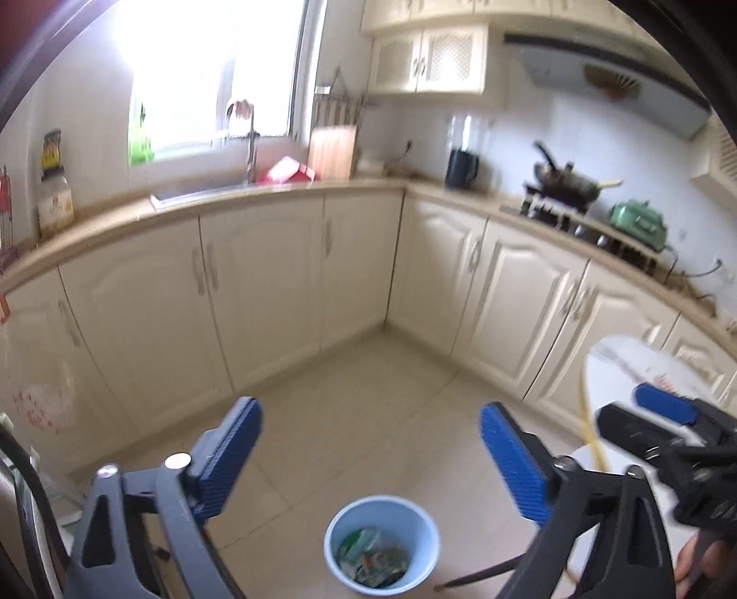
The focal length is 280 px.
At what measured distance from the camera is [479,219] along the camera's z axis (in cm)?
101.5

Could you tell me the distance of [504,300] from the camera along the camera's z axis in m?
1.058

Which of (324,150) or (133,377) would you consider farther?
(324,150)

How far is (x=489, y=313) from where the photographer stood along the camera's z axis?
1128mm

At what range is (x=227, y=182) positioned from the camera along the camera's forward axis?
1.051 m

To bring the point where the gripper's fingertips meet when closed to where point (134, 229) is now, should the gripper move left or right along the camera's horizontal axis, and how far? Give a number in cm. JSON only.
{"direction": "left", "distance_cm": 57.7}

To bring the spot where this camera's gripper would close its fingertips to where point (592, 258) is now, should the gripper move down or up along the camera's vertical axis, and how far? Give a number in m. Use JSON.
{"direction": "up", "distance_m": 0.252}

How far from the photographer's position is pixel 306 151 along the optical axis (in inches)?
49.41

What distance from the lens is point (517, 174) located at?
127.4cm

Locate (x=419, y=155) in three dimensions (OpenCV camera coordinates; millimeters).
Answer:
(304, -1071, 1634)

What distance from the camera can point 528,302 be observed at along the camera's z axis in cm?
98.6

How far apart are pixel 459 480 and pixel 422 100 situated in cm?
190.3

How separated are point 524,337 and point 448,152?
1.174 metres

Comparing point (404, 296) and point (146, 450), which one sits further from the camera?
point (404, 296)

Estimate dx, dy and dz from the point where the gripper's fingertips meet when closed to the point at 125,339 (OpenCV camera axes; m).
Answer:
(-0.674, 0.007, 0.466)

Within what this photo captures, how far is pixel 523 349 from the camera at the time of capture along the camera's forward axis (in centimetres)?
106.2

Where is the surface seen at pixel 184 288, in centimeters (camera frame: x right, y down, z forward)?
(-52.1, -9.9, 69.5)

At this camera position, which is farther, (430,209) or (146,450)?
(430,209)

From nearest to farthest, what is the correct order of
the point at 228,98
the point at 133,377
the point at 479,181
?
the point at 133,377 < the point at 228,98 < the point at 479,181

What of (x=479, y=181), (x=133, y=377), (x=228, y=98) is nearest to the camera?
(x=133, y=377)

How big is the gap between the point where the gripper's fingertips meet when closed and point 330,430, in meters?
0.988

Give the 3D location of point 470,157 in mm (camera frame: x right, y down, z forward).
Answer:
(520, -876, 1304)

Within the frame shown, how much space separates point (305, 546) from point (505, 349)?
1.031m

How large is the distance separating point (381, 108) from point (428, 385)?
1.617 metres

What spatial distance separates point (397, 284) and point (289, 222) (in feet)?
2.296

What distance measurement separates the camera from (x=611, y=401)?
0.953 ft

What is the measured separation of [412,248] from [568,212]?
2.332ft
